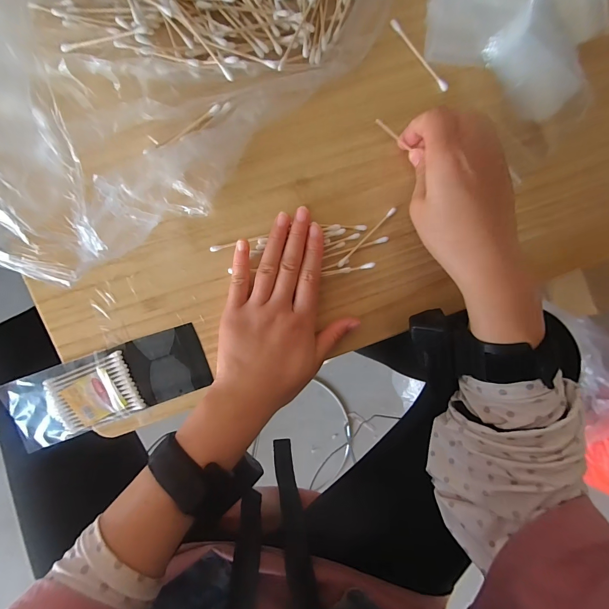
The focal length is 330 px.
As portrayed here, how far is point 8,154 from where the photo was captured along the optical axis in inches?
7.75

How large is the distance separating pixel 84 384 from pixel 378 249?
0.29 meters

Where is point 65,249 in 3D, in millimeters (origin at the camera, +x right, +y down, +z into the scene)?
(-131, -30, 181)

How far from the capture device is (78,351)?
0.29 metres

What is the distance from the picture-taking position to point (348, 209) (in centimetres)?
29.4

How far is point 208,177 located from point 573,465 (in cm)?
34.7

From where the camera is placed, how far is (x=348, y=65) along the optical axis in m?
0.27

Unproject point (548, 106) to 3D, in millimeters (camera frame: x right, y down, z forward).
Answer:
(200, -162, 270)

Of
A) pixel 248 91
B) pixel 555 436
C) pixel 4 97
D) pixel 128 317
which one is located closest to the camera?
pixel 4 97

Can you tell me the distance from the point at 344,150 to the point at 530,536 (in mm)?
319

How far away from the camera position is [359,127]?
0.28 meters

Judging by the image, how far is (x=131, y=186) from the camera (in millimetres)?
258

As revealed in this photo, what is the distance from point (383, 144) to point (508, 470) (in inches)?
10.82

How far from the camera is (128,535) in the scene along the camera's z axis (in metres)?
0.21

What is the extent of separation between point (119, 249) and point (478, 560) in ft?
1.17

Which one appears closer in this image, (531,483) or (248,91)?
(531,483)

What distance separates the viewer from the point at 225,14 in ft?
0.86

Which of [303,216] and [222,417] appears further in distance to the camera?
[303,216]

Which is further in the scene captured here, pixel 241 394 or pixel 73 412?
pixel 73 412

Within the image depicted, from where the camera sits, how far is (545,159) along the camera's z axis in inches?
11.35

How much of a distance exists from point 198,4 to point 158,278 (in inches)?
8.61

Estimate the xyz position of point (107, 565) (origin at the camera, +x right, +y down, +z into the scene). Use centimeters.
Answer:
(-12.3, 16.3, 20.6)

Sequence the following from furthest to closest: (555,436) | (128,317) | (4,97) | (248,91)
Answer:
(128,317) → (248,91) → (555,436) → (4,97)
